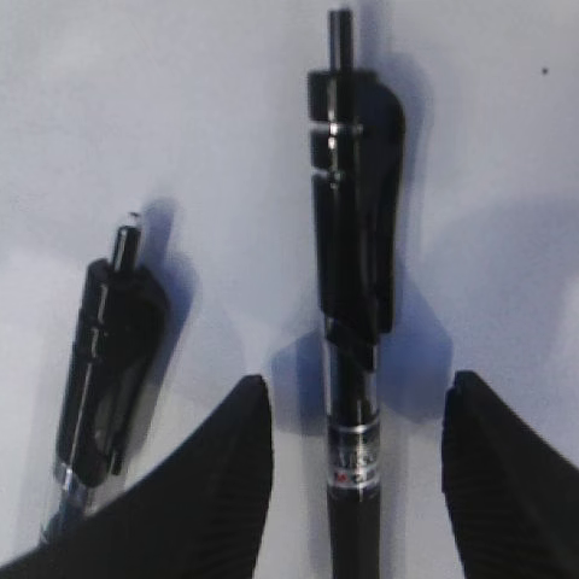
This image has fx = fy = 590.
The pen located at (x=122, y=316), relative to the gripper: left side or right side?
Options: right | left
left
